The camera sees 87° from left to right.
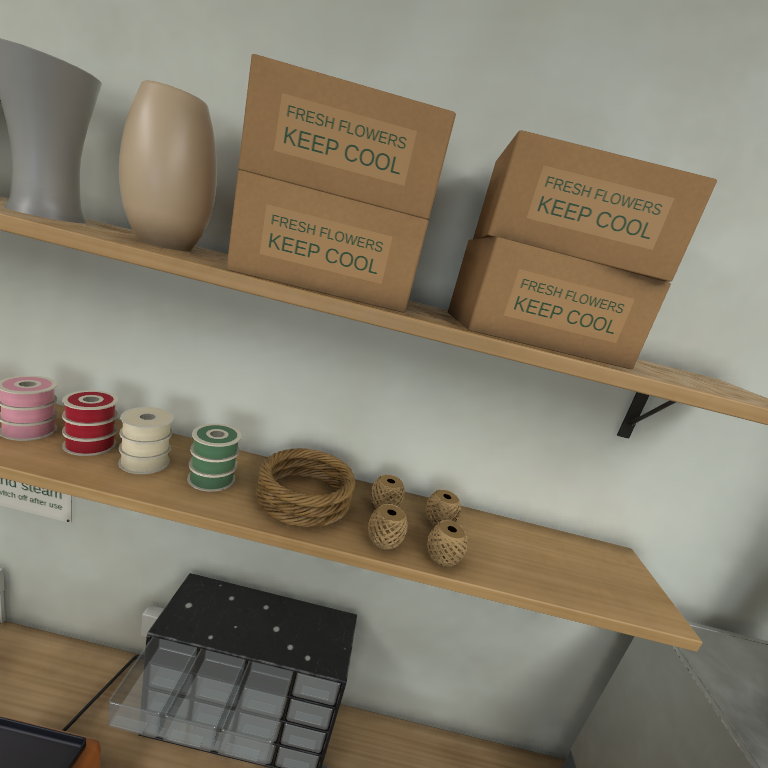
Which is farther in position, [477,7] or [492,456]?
[492,456]

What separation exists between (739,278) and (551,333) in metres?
0.418

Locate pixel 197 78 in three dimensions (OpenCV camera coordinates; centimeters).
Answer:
(-29.9, -49.0, 65.1)

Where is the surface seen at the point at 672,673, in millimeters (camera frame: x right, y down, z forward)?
(525, 526, 738)

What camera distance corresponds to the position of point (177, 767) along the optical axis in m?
0.842

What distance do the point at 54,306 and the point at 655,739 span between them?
1380mm

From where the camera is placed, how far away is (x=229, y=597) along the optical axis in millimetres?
901

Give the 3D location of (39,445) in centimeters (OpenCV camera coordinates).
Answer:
(-59.5, 10.6, 70.2)

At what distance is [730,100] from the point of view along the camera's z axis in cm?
61.2

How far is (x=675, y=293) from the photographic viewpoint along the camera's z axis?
0.697 m

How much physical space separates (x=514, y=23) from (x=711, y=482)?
2.871 ft

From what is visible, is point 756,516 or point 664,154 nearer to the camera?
point 664,154

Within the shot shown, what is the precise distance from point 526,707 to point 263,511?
865 mm

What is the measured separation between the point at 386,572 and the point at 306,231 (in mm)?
516

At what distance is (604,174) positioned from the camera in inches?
18.96

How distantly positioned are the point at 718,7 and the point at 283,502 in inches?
38.37

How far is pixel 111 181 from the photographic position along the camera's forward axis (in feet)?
2.316

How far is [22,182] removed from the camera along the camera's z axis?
57.1 cm

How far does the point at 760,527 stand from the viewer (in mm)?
815

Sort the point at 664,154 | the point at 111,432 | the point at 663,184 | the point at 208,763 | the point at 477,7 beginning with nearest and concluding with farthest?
the point at 663,184
the point at 477,7
the point at 664,154
the point at 111,432
the point at 208,763

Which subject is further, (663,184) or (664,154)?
(664,154)

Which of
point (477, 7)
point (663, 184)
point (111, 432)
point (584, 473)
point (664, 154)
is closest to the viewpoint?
point (663, 184)

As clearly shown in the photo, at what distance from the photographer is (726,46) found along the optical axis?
59.4 cm
